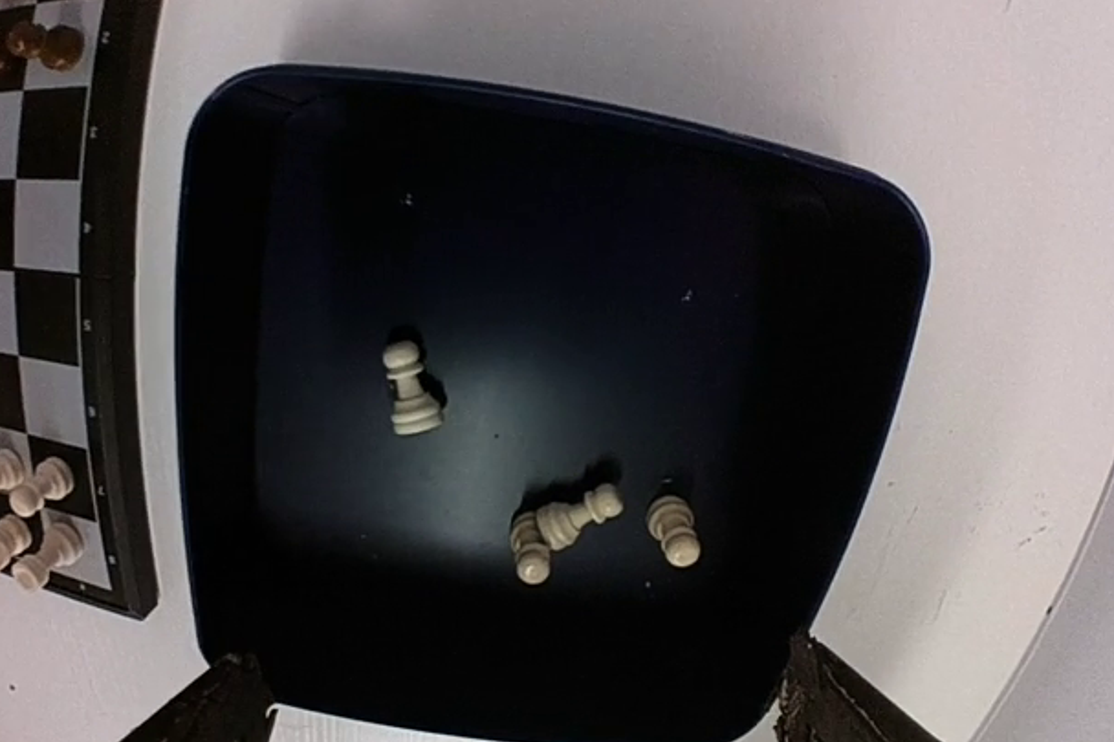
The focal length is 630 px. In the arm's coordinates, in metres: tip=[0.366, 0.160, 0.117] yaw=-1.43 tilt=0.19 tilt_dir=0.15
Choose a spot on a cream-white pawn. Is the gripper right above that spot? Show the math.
Cream-white pawn: at (669, 515)
Where the gripper would land: (519, 438)
Error right in the picture ~ 0.051 m
Error up in the picture ~ -0.027 m
Picture right, in the arm's axes = (cos(yaw), sin(yaw)) = (cos(-1.43), sin(-1.43)) = (0.140, -0.990)
Picture up, in the arm's axes = (-sin(yaw), cos(yaw)) = (0.990, 0.140)
Move = error right * picture right + error up * picture up = 0.051 * (0.140, -0.990) + (-0.027) * (0.990, 0.140) = (-0.020, -0.054) m
Target = tip + move = (0.366, 0.160) + (-0.020, -0.054) = (0.346, 0.106) m
Length of the move = sqrt((-0.020)**2 + (-0.054)**2) = 0.058 m
Lined up (within 0.02 m)? 0.058 >= 0.02, so no
